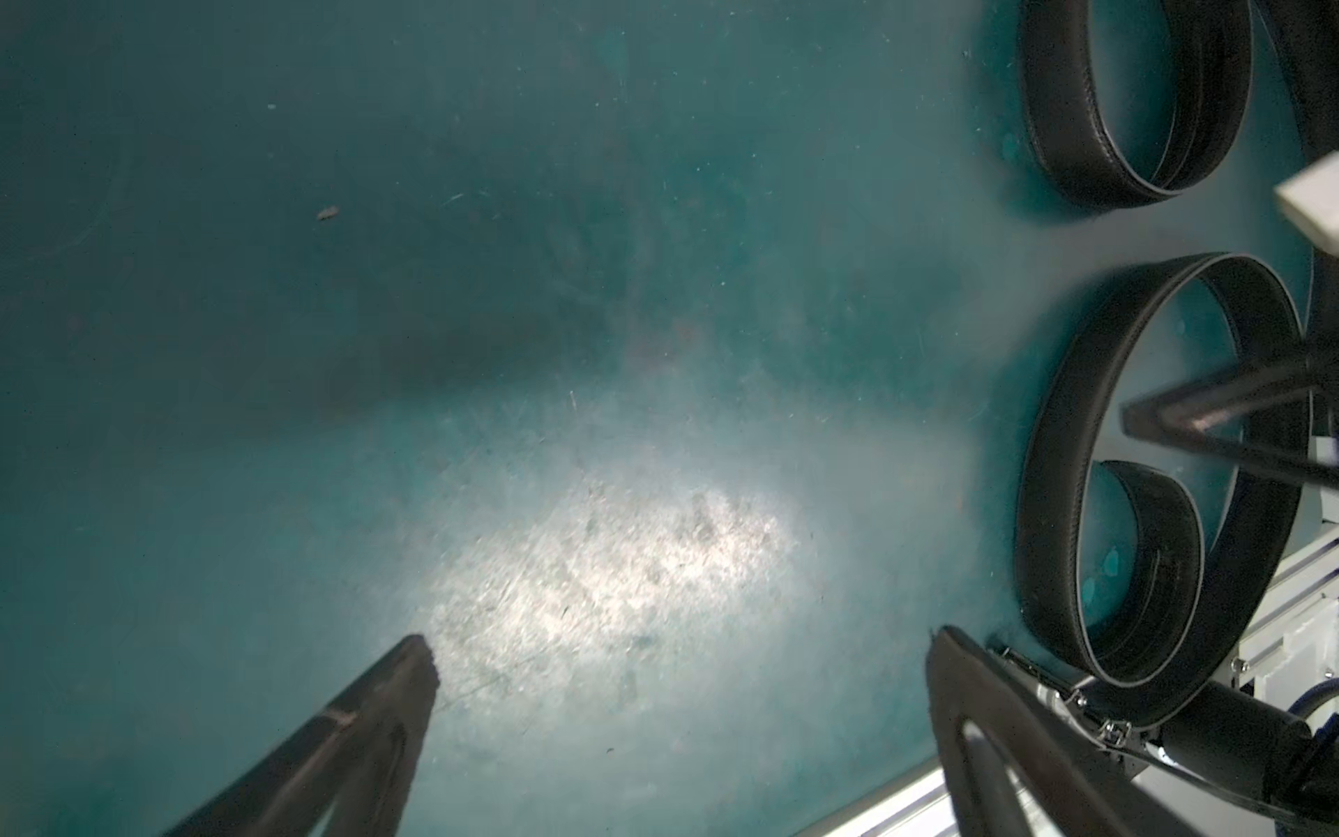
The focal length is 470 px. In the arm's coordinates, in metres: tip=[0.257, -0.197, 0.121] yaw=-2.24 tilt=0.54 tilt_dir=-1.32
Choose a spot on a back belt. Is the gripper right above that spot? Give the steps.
Back belt: at (1051, 109)
Where the gripper would land: (575, 524)
Error right in the picture ≈ 0.267 m
Error up in the picture ≈ 0.200 m
Picture right, in the arm's axes = (cos(yaw), sin(yaw)) = (cos(-2.24), sin(-2.24)) = (-0.620, -0.784)
Picture up, in the arm's axes = (-sin(yaw), cos(yaw)) = (0.784, -0.620)
Move = error right * picture right + error up * picture up = 0.267 * (-0.620, -0.784) + 0.200 * (0.784, -0.620) = (-0.009, -0.333) m
Goal = tip + move = (0.257, -0.197) + (-0.009, -0.333) = (0.248, -0.530) m
Length of the move = sqrt((-0.009)^2 + (-0.333)^2) = 0.333 m
Lined up (within 0.02 m)? 0.333 >= 0.02, so no
